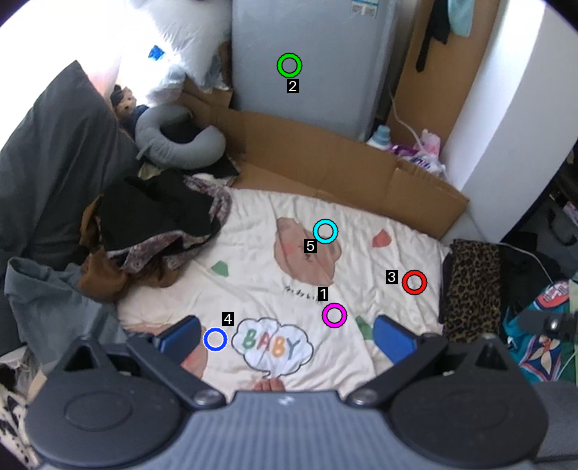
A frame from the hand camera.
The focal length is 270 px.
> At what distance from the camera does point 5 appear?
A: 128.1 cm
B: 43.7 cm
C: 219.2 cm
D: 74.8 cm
D
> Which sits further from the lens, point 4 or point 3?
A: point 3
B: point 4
A
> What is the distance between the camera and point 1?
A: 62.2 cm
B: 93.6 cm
A
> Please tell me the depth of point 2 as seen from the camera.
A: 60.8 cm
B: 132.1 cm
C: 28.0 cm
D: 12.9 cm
A
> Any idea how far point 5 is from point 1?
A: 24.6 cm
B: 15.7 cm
A
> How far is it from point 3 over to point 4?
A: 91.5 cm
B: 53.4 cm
B
